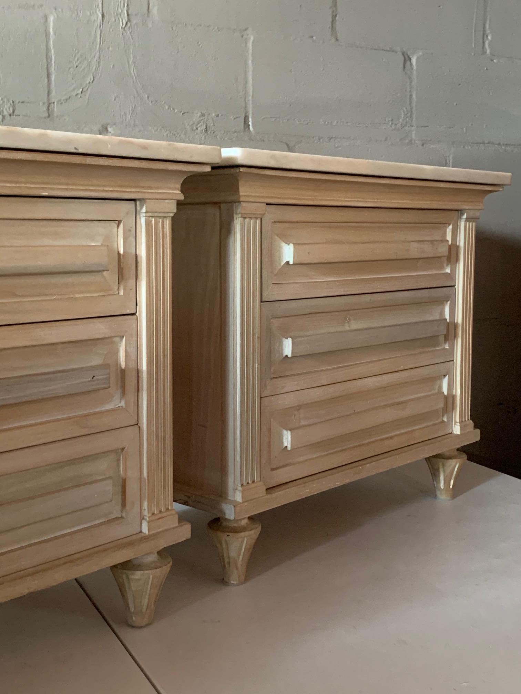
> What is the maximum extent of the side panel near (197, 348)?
around 0.43 metres
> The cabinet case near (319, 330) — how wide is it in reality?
around 0.68 metres
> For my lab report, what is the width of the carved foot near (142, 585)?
around 0.07 metres
